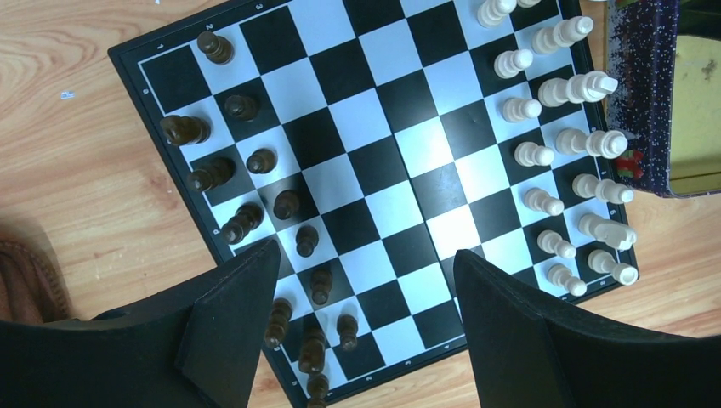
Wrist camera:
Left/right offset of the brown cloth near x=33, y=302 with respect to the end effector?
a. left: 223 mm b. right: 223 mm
a. left: 223 mm
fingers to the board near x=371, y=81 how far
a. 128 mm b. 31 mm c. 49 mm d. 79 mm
a. 128 mm
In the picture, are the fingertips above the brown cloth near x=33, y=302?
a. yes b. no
a. yes
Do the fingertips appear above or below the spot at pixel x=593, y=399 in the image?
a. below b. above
b. above
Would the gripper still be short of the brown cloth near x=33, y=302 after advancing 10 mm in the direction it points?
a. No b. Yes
b. Yes
